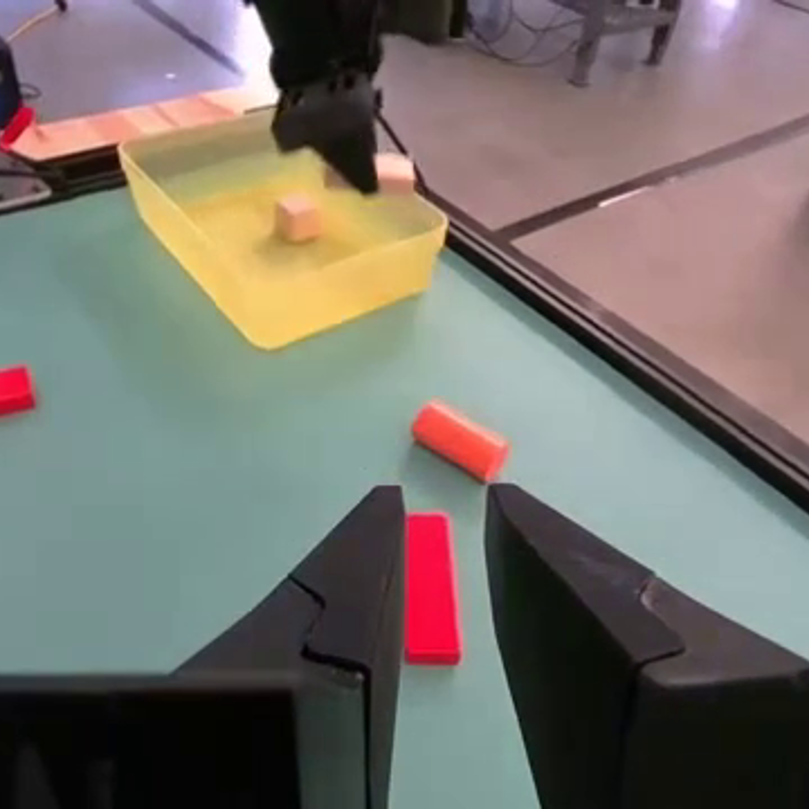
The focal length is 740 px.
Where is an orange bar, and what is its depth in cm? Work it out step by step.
Position in the image: (452, 437)
Edge pixels: (419, 415), (502, 465)
Size in pixels = √((502 − 419)² + (465 − 415)²) = 97 px
True size ≈ 6.5 cm
Distance = focal length × true size / size in pixels = 740 × 6.5 / 97 = 49.6 cm
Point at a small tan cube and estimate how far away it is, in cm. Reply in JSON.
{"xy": [297, 214], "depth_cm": 64.9}
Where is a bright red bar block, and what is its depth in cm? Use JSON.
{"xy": [432, 610], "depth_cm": 40.1}
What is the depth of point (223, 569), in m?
0.423
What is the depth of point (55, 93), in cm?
284.9
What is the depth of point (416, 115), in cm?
305.1
